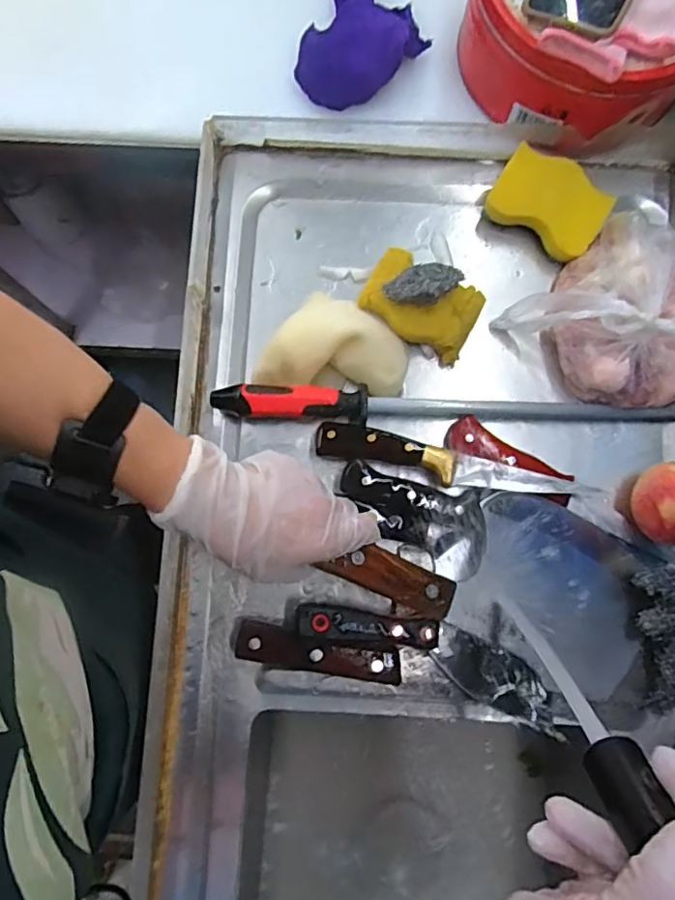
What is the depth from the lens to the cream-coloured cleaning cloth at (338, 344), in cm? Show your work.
Edge pixels: (261, 353), (407, 367)
Real size parallel to the image plane ≈ 13.4 cm
Apparent size = √((407 - 261)² + (367 - 353)²) = 147 px
Focal length ≈ 570 px
Distance from the camera = focal length · real size / apparent size = 570 · 13.4 / 147 = 52.0 cm
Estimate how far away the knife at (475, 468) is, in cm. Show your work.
Edge pixels: (316, 428), (599, 493)
Real size parallel to the image plane ≈ 25.1 cm
Apparent size = √((599 - 316)² + (493 - 428)²) = 290 px
Distance from the camera = focal length · real size / apparent size = 570 · 25.1 / 290 = 49.3 cm
